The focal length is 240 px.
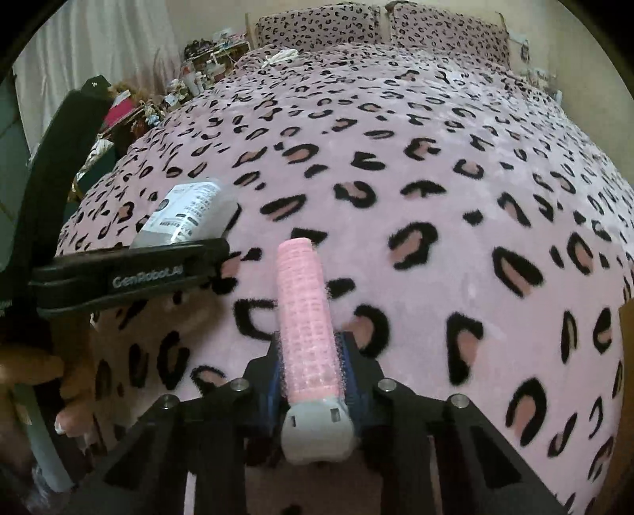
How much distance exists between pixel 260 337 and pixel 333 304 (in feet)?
0.137

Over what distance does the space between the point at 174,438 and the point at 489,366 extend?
0.131m

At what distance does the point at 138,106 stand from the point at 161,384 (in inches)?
57.91

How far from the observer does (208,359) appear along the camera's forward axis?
0.398ft

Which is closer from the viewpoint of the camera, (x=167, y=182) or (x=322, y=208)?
(x=322, y=208)

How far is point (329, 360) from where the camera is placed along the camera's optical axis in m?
0.090

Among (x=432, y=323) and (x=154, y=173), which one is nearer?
(x=432, y=323)

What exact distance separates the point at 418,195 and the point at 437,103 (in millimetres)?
239

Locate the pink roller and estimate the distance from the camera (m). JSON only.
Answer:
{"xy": [307, 329], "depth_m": 0.097}

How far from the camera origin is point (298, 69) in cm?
59.0

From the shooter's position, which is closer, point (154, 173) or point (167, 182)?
point (167, 182)

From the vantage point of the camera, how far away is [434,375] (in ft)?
0.307

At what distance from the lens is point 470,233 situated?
12.9cm

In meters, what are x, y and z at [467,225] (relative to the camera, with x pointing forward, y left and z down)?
(0.133, -0.101, -0.031)

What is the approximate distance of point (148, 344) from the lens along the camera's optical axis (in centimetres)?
13.6

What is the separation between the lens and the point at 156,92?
102.5 centimetres

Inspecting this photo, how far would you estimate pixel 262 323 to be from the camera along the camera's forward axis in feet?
0.413

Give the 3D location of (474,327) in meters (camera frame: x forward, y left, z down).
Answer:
(0.100, -0.081, 0.028)
